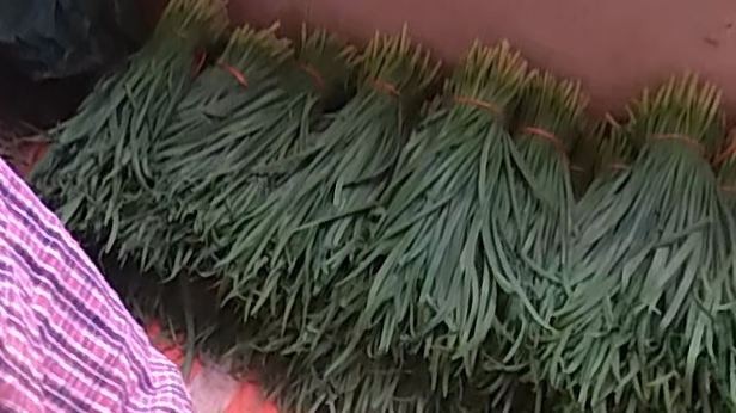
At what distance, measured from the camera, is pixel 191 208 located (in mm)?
1012

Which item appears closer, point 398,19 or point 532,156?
point 532,156

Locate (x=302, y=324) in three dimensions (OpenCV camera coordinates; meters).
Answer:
(-0.087, 0.157, 0.972)

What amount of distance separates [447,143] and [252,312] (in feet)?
1.177

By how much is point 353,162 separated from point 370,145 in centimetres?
4.6

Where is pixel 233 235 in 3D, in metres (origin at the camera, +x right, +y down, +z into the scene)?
(-0.187, 0.041, 1.014)

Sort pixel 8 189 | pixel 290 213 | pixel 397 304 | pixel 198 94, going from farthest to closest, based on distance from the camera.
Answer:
1. pixel 198 94
2. pixel 290 213
3. pixel 397 304
4. pixel 8 189

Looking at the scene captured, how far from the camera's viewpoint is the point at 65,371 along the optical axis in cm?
34.5

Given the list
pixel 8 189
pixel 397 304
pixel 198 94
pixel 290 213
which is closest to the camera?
pixel 8 189

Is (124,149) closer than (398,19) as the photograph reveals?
Yes

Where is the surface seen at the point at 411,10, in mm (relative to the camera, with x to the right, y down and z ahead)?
(72, -323, 1195)

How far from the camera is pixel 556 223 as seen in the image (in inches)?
40.28

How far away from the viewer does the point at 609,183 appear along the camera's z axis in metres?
1.083

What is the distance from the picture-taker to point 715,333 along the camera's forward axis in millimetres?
863

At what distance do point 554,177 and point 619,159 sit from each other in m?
0.111

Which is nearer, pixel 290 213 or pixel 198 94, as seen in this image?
pixel 290 213

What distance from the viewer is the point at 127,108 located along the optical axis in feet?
3.425

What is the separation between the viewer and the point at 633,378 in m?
0.866

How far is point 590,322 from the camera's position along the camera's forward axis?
2.918 feet

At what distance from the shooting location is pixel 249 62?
1.189m

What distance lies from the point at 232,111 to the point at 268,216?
201mm

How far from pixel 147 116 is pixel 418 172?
0.401 meters

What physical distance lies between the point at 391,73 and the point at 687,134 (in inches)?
18.57
